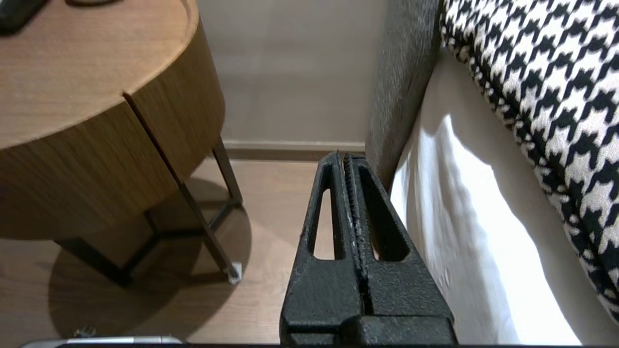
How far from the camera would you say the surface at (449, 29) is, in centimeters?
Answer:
32.0 centimeters
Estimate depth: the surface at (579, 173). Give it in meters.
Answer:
0.182 meters
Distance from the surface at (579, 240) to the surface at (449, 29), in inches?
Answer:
9.2 inches
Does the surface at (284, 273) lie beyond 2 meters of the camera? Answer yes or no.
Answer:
no
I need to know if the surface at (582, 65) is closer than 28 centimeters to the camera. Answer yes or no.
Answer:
yes
